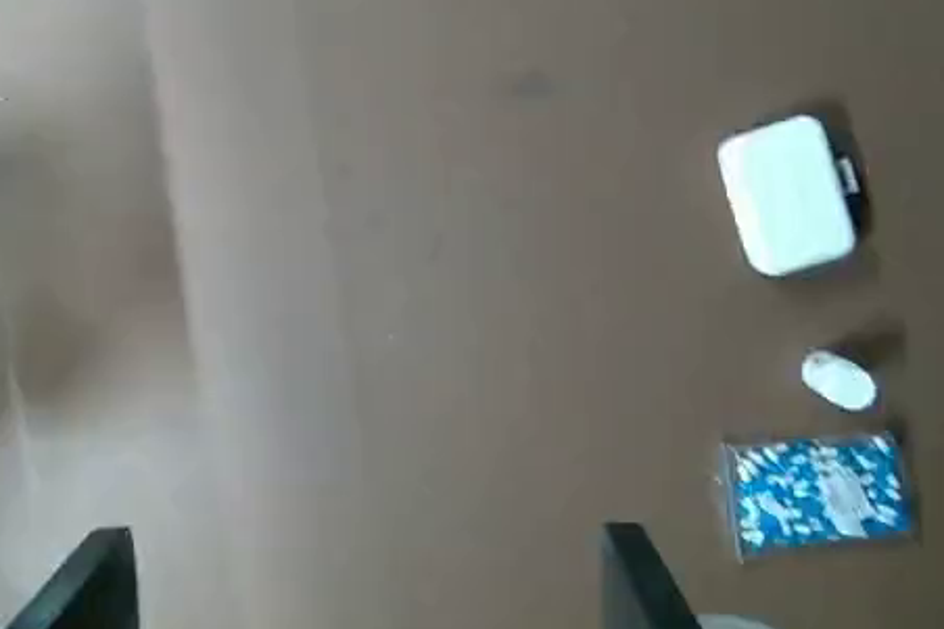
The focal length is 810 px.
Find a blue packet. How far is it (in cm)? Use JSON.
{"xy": [800, 492], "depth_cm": 63.4}
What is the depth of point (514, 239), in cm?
64.8
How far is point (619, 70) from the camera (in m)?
0.631
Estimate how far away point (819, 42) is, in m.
0.617
